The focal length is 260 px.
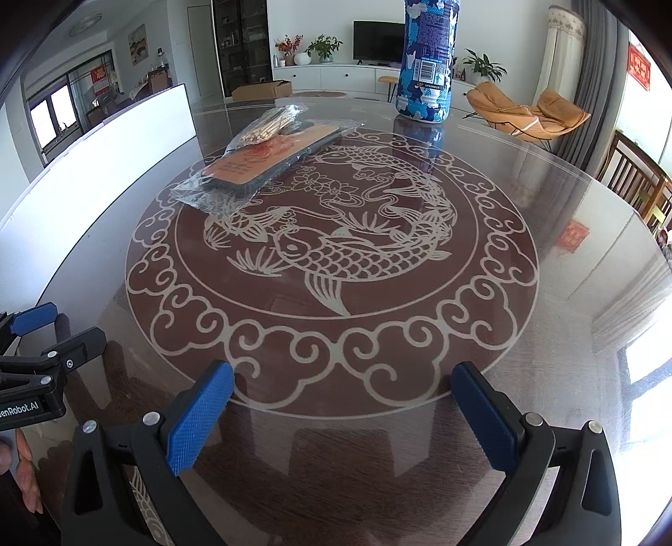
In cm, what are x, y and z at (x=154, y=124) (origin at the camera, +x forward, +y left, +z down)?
(24.0, 26.5, -23.4)

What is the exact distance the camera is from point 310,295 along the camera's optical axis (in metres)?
0.141

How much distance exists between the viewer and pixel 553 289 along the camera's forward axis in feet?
0.470

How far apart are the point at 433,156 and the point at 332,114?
19.3 cm

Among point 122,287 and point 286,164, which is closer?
point 122,287

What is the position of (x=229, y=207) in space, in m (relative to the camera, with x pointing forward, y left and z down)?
(0.188, 0.089, -0.065)

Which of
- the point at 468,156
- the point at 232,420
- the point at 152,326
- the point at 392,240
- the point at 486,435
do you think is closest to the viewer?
the point at 486,435

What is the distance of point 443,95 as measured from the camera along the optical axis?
28.5 centimetres

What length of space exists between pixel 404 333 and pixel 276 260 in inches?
3.47

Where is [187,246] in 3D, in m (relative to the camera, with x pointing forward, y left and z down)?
(0.167, 0.114, -0.031)

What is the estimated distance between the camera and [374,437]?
0.098 metres

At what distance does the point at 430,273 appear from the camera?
5.92 inches

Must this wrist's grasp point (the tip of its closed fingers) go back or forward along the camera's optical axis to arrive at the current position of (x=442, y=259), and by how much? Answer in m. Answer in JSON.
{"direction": "forward", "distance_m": 0.028}

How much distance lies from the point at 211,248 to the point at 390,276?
0.123 metres

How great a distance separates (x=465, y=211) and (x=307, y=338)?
16.1 cm

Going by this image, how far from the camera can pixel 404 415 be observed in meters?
0.103

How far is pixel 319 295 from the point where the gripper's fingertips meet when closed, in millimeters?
37

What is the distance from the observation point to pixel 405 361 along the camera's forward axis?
0.118m

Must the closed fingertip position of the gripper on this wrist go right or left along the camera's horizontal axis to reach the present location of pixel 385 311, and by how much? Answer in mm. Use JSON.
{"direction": "right", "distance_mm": 23}

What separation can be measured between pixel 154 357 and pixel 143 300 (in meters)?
0.047

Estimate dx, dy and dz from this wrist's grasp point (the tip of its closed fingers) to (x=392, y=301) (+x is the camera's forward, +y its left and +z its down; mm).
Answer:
(9, -28, -29)

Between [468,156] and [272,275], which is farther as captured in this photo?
[468,156]

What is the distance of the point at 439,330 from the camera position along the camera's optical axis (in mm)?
128

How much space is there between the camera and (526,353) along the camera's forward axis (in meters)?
0.117

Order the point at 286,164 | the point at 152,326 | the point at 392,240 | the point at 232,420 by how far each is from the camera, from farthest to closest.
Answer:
the point at 286,164, the point at 392,240, the point at 152,326, the point at 232,420

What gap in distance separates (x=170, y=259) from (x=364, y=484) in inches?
7.29

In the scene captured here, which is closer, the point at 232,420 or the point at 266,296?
the point at 232,420
